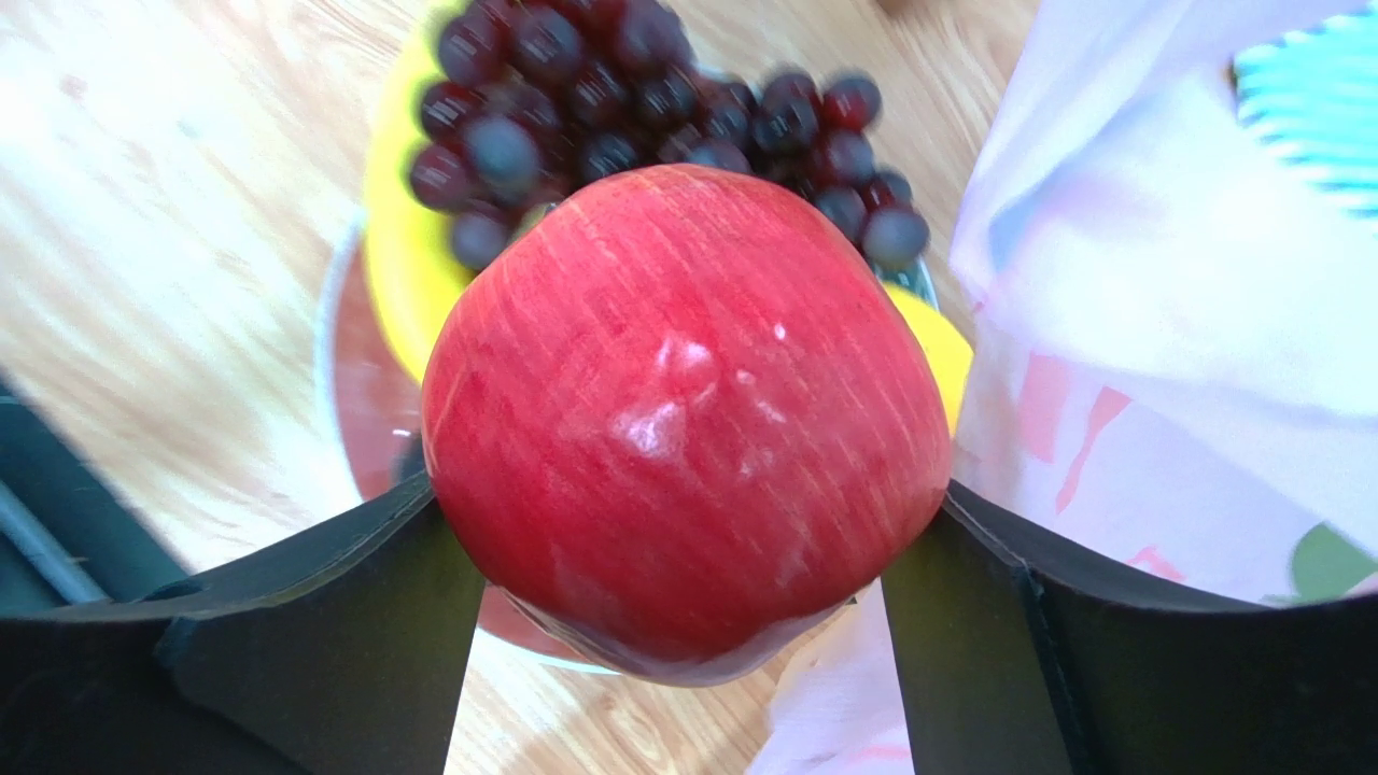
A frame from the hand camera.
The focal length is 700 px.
I need the width of the red apple. Use a full sentence.
Edge to edge, the red apple spans 7.2 cm.
Identify the one closer to the camera: the dark fruit seen at (x=897, y=227) or the red apple. Use a full sentence.
Of the dark fruit seen at (x=897, y=227) and the red apple, nearest the camera position is the red apple.
How wide do my fingers need to spread to hold the dark fruit seen at (x=897, y=227)? Use a full sentence.
The dark fruit seen at (x=897, y=227) is approximately 1.9 cm in width.
Measure how far the red apple seen at (x=686, y=423) and the dark fruit seen at (x=897, y=227) are from each other. Use a full sentence.
The distance from the red apple seen at (x=686, y=423) to the dark fruit seen at (x=897, y=227) is 15.2 cm.
